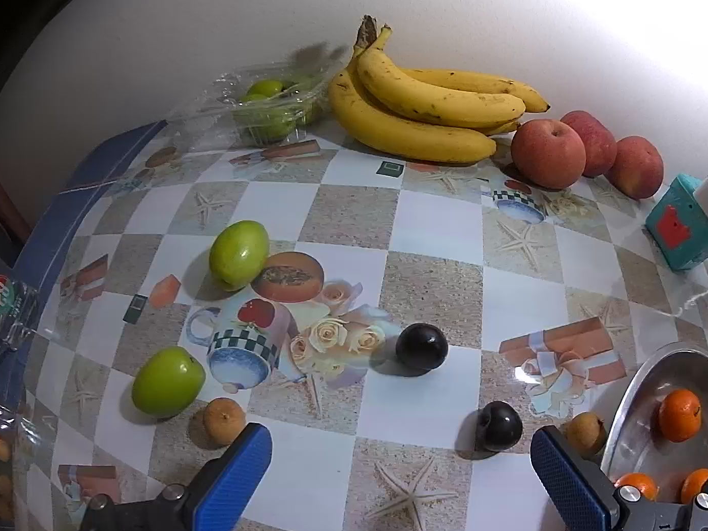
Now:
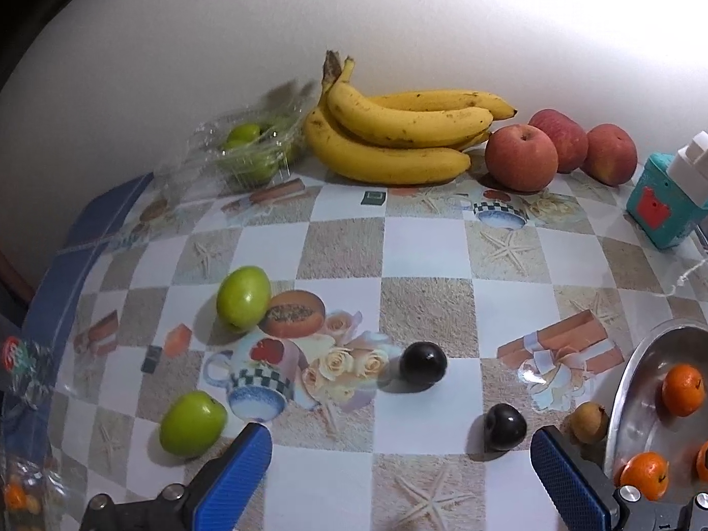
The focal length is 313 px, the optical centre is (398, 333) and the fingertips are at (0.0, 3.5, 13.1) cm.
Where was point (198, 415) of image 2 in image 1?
[175, 374]
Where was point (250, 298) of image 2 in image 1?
[246, 254]
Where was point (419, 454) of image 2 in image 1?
[406, 444]
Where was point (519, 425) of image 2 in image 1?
[515, 426]
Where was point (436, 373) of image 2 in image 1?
[434, 359]
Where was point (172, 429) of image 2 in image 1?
[146, 385]
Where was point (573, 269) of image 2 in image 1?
[586, 274]
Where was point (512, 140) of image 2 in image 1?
[542, 133]
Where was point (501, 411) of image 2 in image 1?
[497, 409]
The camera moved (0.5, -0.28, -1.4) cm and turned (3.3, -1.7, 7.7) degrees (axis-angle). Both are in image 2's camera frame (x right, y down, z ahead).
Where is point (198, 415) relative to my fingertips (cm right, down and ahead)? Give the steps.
In image 1: (175, 374)
Lens distortion: too large to triangulate
Depth ≈ 15.5 cm
Right of the camera ≈ -11.9 cm
Down from the camera ≈ 4.9 cm
Offset = (right, down, depth) − fingertips = (-11.9, 4.9, 15.5) − (0.0, 3.5, 13.1) = (-11.9, 1.4, 2.4) cm
Between the fingers? no
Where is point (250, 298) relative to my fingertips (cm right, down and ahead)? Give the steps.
In image 1: (246, 254)
Lens distortion: too large to triangulate
Depth ≈ 19.2 cm
Right of the camera ≈ -9.9 cm
Down from the camera ≈ -2.4 cm
Offset = (right, down, depth) − fingertips = (-9.9, -2.4, 19.2) − (0.0, 3.5, 13.1) = (-9.9, -5.9, 6.1) cm
Between the fingers? no
